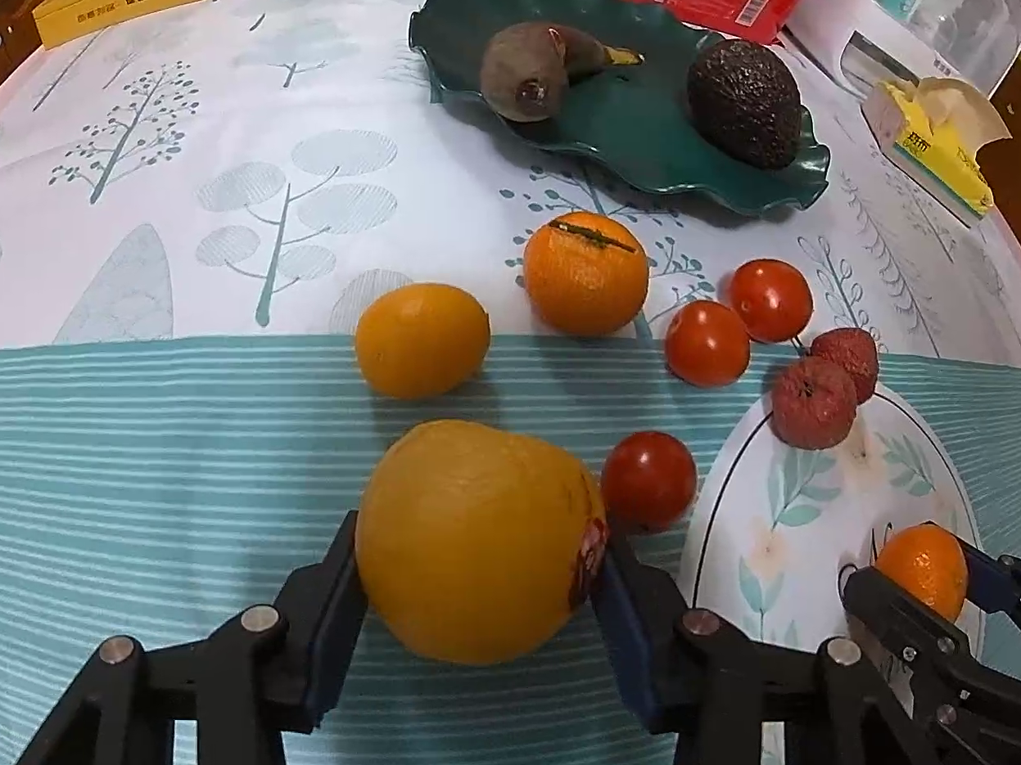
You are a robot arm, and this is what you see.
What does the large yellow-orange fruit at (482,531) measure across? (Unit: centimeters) 4.8 cm
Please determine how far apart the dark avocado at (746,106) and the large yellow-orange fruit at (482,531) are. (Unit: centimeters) 22.7 cm
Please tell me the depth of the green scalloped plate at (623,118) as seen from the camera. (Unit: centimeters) 21.2 cm
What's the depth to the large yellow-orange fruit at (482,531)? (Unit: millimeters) 85 mm
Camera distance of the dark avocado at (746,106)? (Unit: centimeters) 18.3 cm
